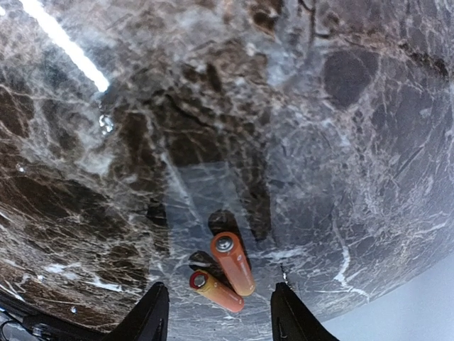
what's the side-to-side gap from the fingers to the battery @ (x=228, y=251)
Right by 0.2 cm.
